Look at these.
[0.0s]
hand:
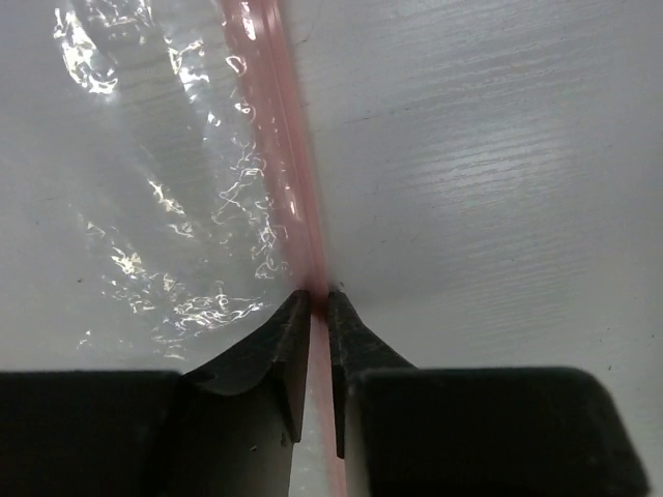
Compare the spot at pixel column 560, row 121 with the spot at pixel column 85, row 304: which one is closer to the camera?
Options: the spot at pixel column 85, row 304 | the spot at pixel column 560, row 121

the spot at pixel column 560, row 121

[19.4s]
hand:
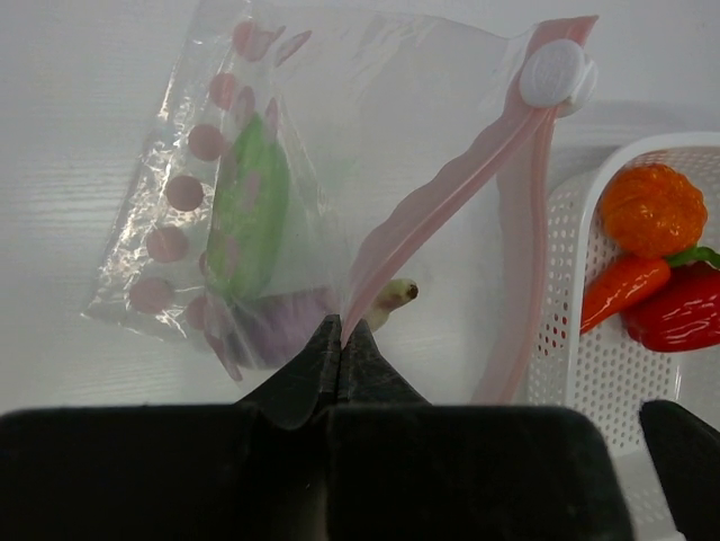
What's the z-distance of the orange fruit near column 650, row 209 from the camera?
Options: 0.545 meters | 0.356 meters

0.356 meters

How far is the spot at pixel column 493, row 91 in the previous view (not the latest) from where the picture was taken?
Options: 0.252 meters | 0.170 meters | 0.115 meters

0.115 meters

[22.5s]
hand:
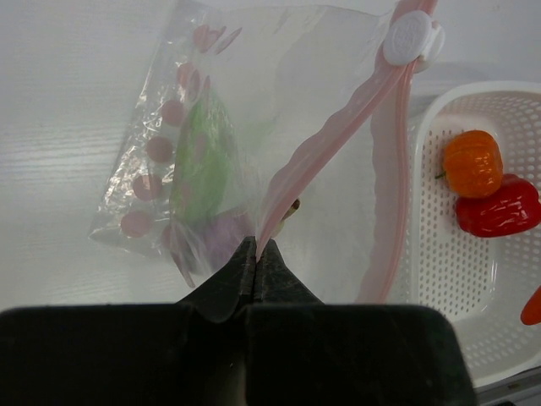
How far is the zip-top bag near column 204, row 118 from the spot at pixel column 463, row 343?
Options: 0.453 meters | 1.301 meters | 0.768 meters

0.453 meters

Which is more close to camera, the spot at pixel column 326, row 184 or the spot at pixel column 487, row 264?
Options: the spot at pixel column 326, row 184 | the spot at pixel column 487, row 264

the spot at pixel column 326, row 184

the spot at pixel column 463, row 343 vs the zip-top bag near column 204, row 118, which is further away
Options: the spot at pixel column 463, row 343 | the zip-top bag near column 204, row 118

the spot at pixel column 463, row 343

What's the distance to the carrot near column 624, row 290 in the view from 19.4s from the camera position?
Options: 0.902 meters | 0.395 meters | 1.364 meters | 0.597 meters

0.395 meters

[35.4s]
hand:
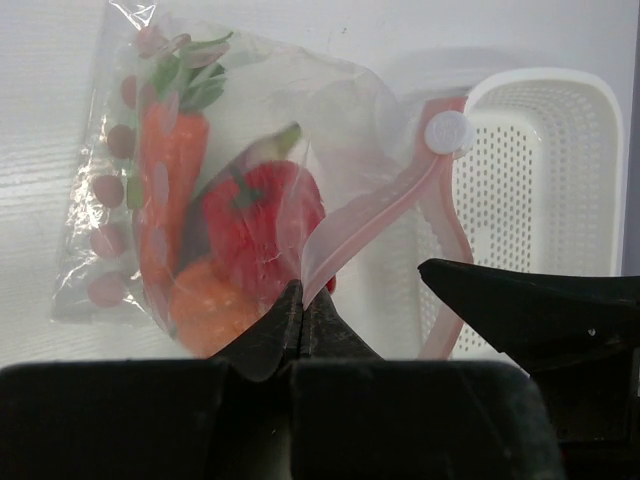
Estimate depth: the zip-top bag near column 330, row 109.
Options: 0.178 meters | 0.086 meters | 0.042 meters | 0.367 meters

0.367 meters

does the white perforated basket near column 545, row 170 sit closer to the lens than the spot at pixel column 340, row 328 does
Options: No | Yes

No

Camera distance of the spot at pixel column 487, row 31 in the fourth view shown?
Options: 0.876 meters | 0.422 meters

0.422 meters

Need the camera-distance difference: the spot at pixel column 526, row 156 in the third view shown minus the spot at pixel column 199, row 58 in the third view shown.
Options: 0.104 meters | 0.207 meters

0.104 meters

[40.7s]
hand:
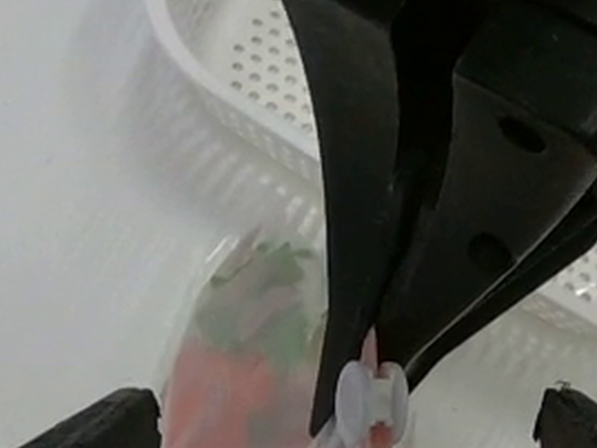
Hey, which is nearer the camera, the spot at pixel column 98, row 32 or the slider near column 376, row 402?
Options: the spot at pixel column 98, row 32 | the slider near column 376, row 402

the slider near column 376, row 402

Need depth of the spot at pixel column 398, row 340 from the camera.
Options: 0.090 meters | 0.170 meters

0.170 meters

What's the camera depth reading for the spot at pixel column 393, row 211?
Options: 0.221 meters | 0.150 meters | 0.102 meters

0.150 meters

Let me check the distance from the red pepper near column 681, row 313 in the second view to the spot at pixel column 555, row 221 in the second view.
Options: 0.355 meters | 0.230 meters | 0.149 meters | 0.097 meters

0.149 meters

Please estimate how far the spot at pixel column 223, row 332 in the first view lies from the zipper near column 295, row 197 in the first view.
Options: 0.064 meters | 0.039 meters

0.064 meters

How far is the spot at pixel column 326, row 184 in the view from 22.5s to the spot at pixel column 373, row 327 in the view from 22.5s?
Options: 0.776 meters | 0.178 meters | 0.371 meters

0.371 meters

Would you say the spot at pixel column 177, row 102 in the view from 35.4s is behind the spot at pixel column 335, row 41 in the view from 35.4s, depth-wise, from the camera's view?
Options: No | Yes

No

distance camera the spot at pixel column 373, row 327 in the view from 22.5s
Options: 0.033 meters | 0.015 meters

0.033 meters

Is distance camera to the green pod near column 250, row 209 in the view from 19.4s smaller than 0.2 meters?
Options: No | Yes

No

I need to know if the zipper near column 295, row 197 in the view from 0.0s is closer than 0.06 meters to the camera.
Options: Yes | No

No

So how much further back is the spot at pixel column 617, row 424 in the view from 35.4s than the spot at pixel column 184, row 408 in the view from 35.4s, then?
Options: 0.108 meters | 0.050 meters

0.108 meters

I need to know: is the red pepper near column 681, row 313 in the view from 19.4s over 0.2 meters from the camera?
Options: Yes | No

Yes

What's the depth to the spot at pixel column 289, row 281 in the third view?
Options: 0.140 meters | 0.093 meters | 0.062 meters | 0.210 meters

0.093 meters

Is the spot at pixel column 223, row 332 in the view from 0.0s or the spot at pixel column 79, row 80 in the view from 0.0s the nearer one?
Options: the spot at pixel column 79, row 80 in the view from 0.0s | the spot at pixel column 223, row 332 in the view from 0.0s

the spot at pixel column 79, row 80 in the view from 0.0s

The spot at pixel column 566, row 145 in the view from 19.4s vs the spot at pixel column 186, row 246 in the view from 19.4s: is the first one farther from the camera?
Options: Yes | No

Yes

